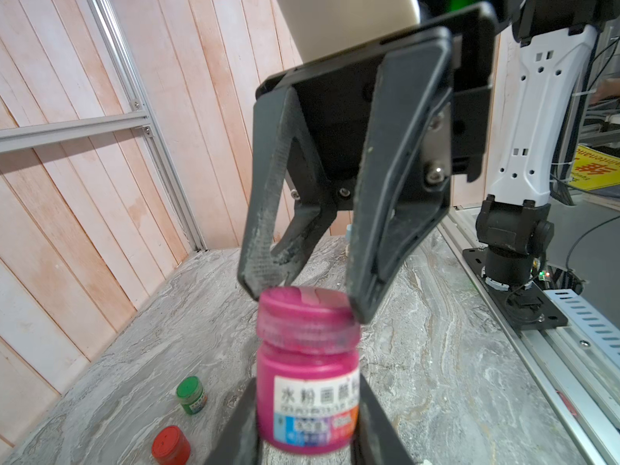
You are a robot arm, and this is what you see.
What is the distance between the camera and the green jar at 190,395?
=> 345 millimeters.
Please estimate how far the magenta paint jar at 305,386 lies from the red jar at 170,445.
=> 333 millimeters.
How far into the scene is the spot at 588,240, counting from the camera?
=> 504 millimeters.
